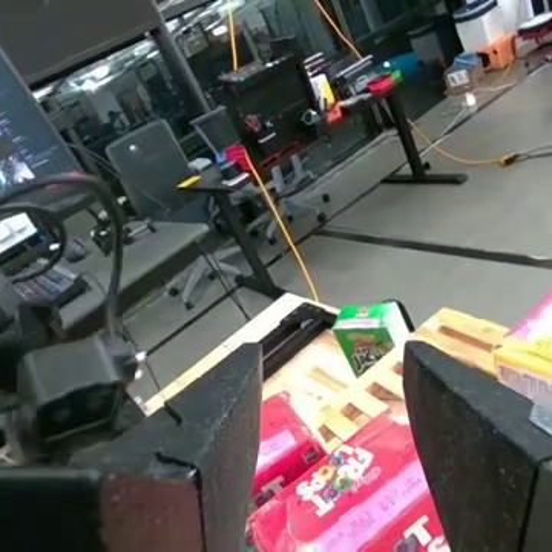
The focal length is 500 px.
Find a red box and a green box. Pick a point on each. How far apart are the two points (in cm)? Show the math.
Red box: at (354, 506), depth: about 16.5 cm
Green box: at (371, 331), depth: about 56.0 cm
Difference across the image: about 7.1 cm
Depth difference = 56.0 - 16.5 = 39.5 cm
Straight-line distance = sqrt(difference across the image^2 + depth difference^2) = sqrt(7.1^2 + 39.5^2) = 40.1 cm
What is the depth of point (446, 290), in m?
2.266
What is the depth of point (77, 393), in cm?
26.0
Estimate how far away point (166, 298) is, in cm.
357.8
